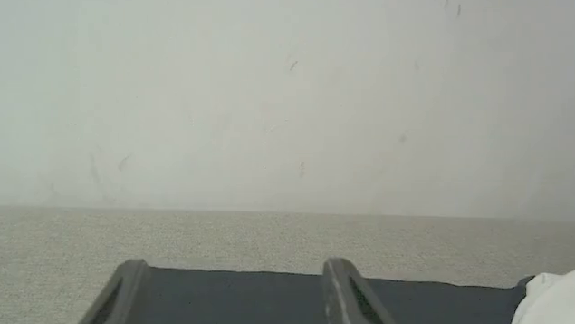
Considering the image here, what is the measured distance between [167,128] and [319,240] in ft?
0.821

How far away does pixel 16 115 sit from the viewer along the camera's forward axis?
1.658ft

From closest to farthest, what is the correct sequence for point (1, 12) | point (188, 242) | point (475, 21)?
point (188, 242) < point (1, 12) < point (475, 21)

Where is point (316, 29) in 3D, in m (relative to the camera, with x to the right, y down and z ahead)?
(0.030, -0.146, 0.520)

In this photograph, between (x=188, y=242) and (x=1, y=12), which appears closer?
(x=188, y=242)

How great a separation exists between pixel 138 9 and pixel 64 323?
1.124ft

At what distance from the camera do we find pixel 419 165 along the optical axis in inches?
24.21

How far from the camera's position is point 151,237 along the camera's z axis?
1.247ft

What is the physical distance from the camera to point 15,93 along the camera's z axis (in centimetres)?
49.5

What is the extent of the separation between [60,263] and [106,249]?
0.039 meters

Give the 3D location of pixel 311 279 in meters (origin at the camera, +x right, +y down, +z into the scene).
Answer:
(0.017, 0.089, 0.335)

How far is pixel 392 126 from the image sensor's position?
0.585 meters

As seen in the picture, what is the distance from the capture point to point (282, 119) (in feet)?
1.832

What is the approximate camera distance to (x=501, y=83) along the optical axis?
581 mm

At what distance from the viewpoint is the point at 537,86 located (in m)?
0.590

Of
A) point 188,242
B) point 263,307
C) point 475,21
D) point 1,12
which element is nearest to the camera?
point 263,307

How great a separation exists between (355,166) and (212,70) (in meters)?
0.223

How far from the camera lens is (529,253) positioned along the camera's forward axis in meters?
0.417

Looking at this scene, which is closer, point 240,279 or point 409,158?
point 240,279

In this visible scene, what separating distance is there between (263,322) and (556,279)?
0.179 metres

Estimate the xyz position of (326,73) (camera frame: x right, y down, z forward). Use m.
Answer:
(0.043, -0.103, 0.543)

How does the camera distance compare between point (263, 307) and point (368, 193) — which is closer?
point (263, 307)

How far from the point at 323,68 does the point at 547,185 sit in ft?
1.235
